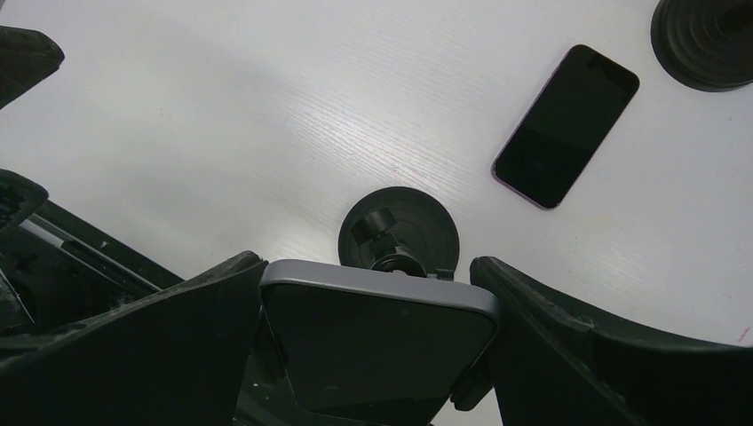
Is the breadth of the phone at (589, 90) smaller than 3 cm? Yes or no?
No.
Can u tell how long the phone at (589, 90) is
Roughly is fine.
Around 15 cm.
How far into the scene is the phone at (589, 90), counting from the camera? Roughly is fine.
Around 35 cm.
